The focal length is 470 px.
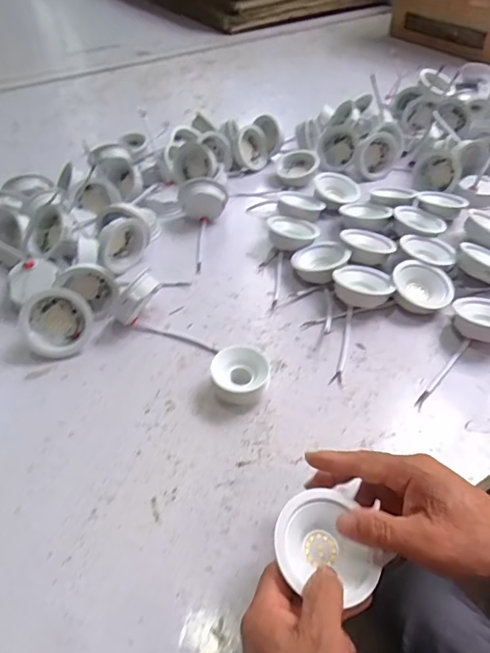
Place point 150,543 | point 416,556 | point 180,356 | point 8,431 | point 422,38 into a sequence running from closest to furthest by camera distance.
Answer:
point 416,556 < point 150,543 < point 8,431 < point 180,356 < point 422,38

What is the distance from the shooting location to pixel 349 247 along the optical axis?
592 millimetres

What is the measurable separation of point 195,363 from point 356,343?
18.0 centimetres

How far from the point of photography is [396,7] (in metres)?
1.416

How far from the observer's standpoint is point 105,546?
373mm

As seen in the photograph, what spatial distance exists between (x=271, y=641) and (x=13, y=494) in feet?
0.859

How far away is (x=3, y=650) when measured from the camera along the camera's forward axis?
32.5 cm

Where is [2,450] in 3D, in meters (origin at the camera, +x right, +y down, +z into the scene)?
(-0.224, 0.114, 0.433)

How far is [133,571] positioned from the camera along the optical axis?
35.9 centimetres

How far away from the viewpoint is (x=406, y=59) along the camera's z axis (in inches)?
56.15

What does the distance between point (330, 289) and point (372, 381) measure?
142mm

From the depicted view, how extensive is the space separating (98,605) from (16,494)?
0.123m

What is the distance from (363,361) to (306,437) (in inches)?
4.66

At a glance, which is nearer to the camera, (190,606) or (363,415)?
(190,606)

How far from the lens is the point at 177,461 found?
16.71 inches

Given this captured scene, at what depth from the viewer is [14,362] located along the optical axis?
1.692 ft

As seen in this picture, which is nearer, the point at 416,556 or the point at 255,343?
the point at 416,556

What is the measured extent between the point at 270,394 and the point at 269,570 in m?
0.194

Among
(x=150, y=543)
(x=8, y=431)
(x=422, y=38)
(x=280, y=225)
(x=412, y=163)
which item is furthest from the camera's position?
(x=422, y=38)

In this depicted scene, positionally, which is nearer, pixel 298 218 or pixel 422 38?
pixel 298 218

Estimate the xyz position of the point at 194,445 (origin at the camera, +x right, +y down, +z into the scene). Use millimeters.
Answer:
(-47, 111, 436)

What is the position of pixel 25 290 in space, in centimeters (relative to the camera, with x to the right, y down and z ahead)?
(-25.6, -4.2, 54.7)

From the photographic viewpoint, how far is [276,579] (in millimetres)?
297
